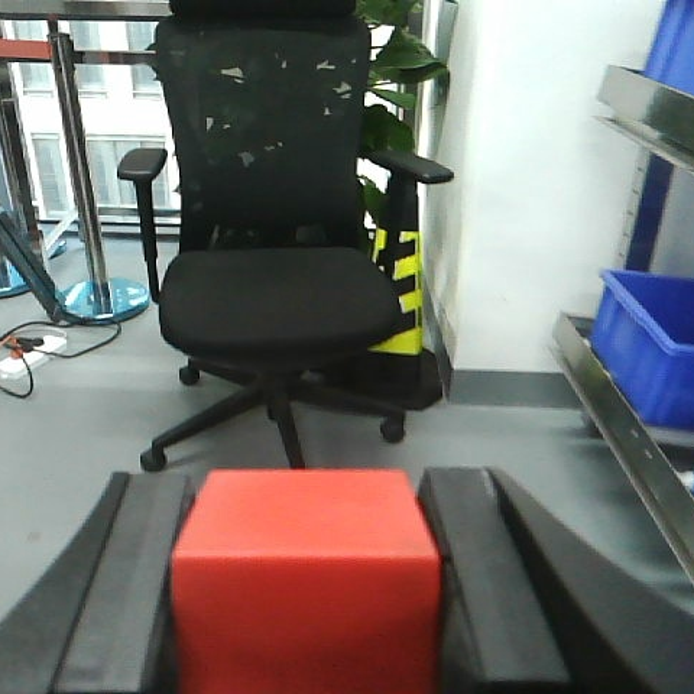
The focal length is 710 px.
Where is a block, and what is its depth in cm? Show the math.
Pixel: (305, 570)
Edges: (172, 581), (440, 581)
Size in the image = 440 - 172 = 268 px
Actual size: about 3.2 cm
Distance = focal length * actual size / size in the image = 710 * 3.2 / 268 = 8.5 cm
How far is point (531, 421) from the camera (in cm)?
181.3
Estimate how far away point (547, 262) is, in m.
1.695
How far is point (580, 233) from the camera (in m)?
1.654
